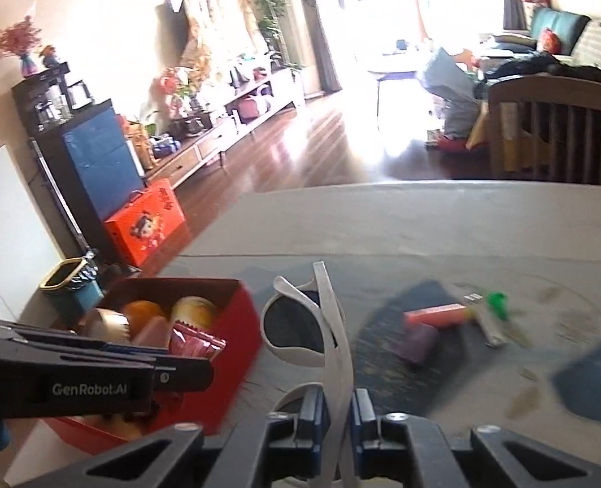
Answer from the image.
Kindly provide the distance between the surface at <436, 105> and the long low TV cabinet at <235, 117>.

174.3 centimeters

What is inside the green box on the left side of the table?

The box is red, not green; it holds assorted items, including a shiny wrapper.

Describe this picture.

A gripper reaches over a table with a box of assorted items and a few small colourful objects, with a bright living room in the background.

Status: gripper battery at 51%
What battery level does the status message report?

51%

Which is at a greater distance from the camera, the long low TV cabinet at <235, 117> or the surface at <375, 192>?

Probably the long low TV cabinet at <235, 117>.

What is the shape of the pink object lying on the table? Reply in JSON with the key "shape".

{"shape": "cylindrical"}

